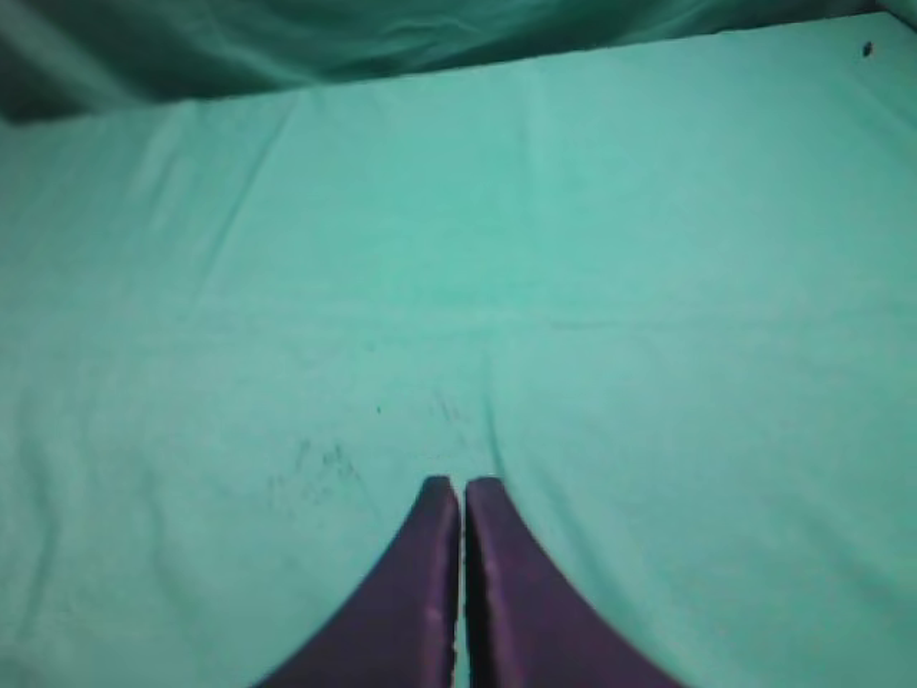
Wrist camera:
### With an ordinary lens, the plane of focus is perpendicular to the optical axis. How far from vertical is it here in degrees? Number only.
45

